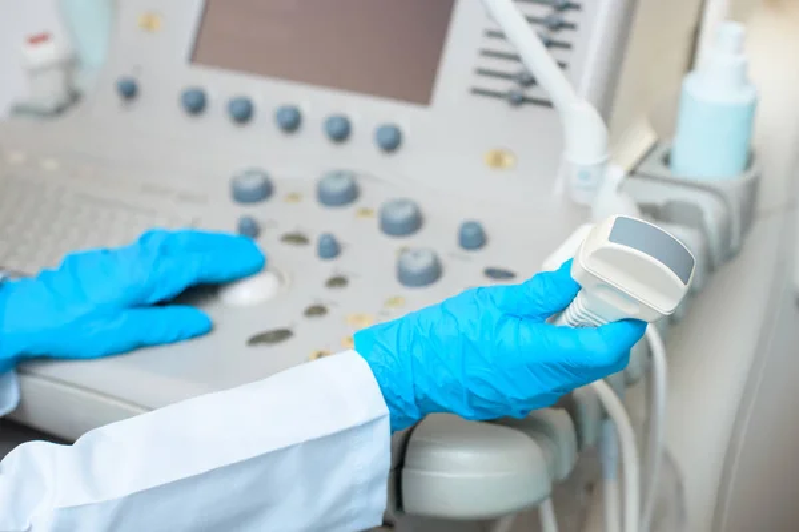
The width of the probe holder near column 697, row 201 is 10 centimeters.
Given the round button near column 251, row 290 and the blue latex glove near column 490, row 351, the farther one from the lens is the round button.
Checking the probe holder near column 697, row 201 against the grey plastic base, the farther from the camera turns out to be the probe holder.
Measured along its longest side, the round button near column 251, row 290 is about 4 centimeters.
